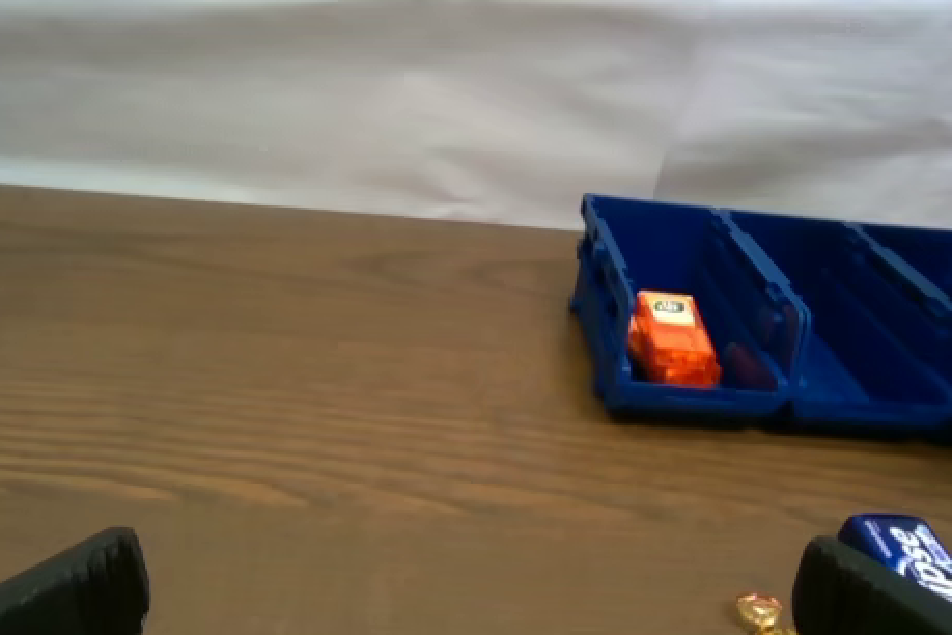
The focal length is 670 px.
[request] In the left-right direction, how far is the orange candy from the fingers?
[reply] Something like 10.6 centimeters to the right.
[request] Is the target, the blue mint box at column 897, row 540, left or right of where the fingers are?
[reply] Right, that's it.
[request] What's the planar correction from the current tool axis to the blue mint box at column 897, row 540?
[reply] It's 18.8 centimeters to the right and 14.6 centimeters down.
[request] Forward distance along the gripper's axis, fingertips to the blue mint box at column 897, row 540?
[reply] Approximately 16.8 centimeters.
